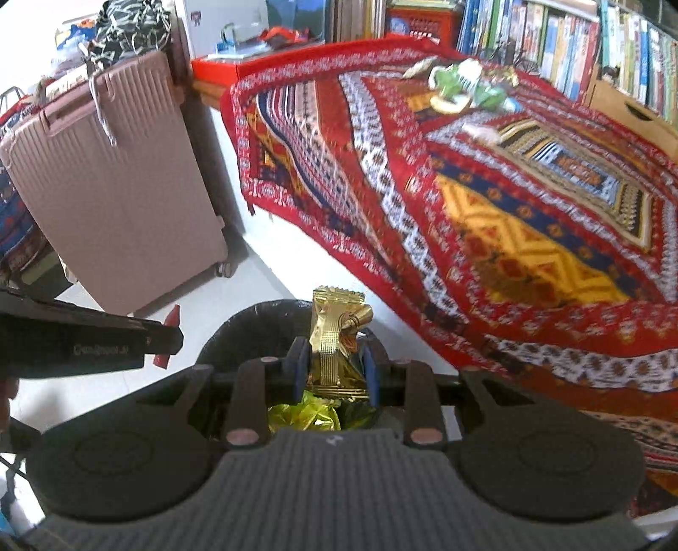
In the actual world, pixel 320,81 is how far from pixel 584,333? Reply in plain English.
Roughly 51.8 cm in a straight line.
Distance between pixel 537,85 and pixel 339,179 please
Reply in plain English.
Straight line: 60.1 cm.
Tell me the distance between pixel 491,212 and pixel 431,68. Reply in plain English.
roughly 35.7 cm
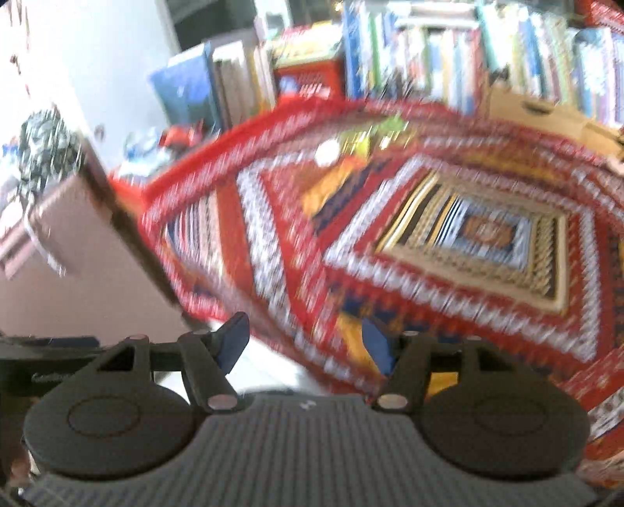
In the actual world, pixel 482,57 is how far from pixel 96,132? Reply in plain English.
Roughly 95.4 cm in a straight line.
Distance between pixel 233,226 and pixel 479,184 please
Reply in plain English.
Straight line: 36.5 cm.
Tell me the distance between pixel 485,56 and pixel 127,215. Reply in plain English.
roughly 103.9 cm
